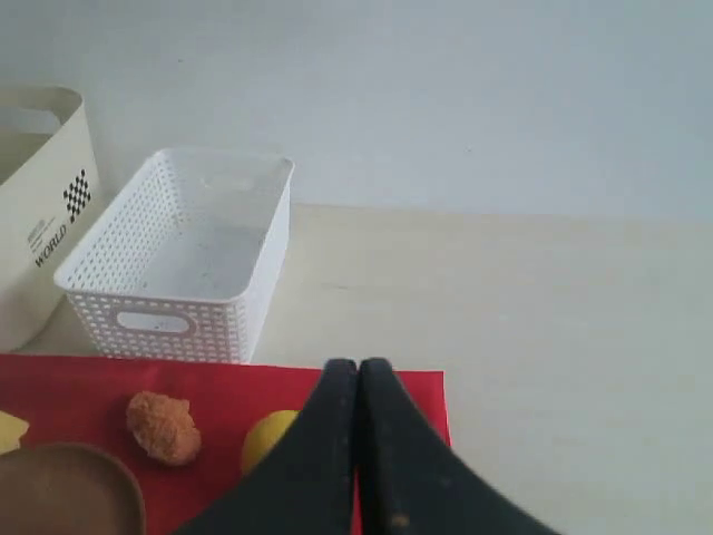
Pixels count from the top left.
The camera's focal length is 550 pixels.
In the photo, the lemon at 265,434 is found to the left of the gripper.
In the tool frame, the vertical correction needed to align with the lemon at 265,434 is 6 in down.
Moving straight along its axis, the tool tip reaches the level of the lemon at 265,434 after 7 in.
